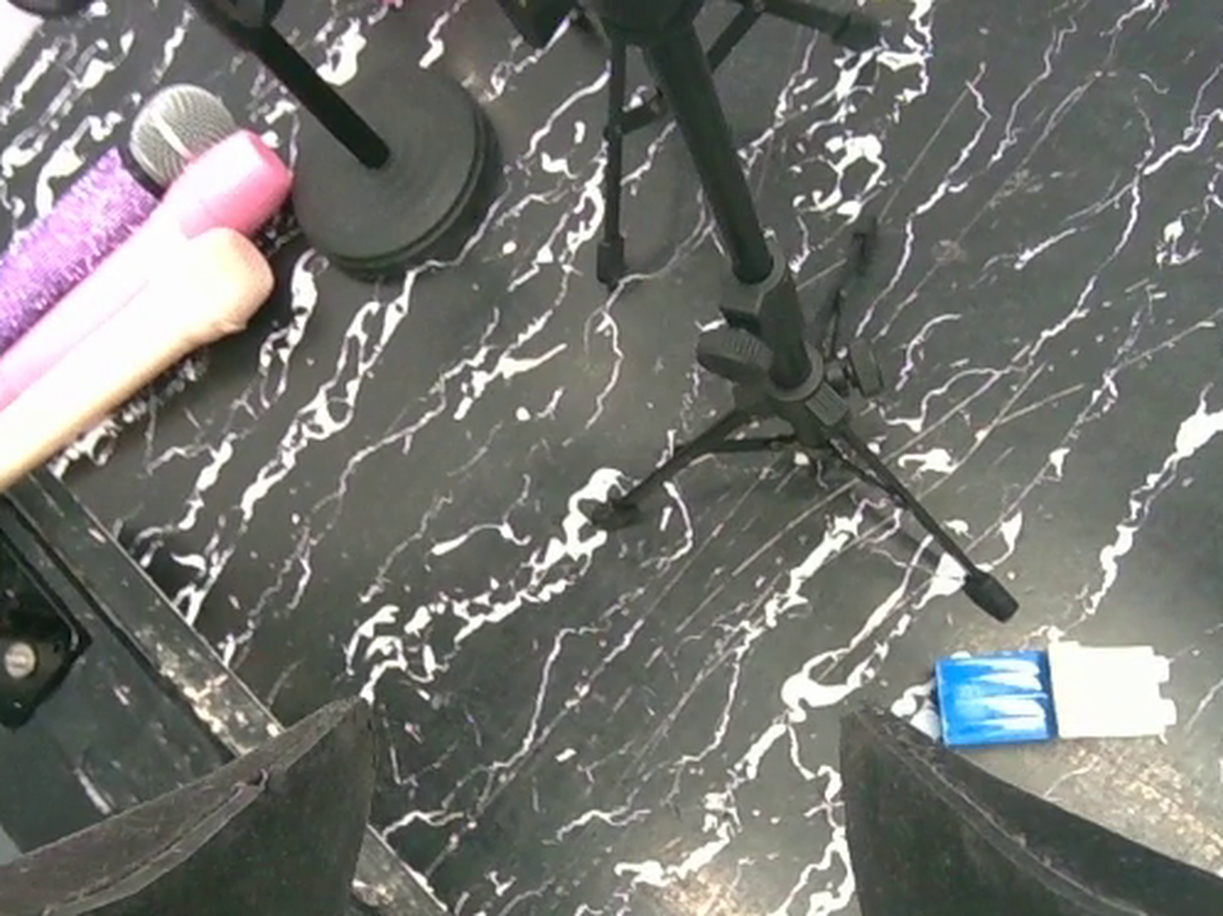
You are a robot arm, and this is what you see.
Which object, the black marbled table at x=563, y=612 or the purple glitter mic at x=35, y=281, has more distance to the camera?
[A] the purple glitter mic
[B] the black marbled table
[A] the purple glitter mic
I need the width of the blue-and-white packet at x=1047, y=693.
[A] 0.019 m
[B] 0.032 m
[B] 0.032 m
Distance, the pink mic at x=195, y=219 to the peach mic at x=97, y=367?
[A] 0.047 m
[B] 0.022 m
[C] 0.098 m
[D] 0.204 m
[C] 0.098 m
Find the distance between the round-base stand at x=403, y=170 and the camera.
[A] 1.959 m
[B] 3.917 m
[C] 0.490 m
[D] 0.980 m
[C] 0.490 m
What's nearer the camera in this picture, the black tripod stand at x=772, y=367 or the peach mic at x=97, y=367?
[A] the peach mic
[B] the black tripod stand
[B] the black tripod stand
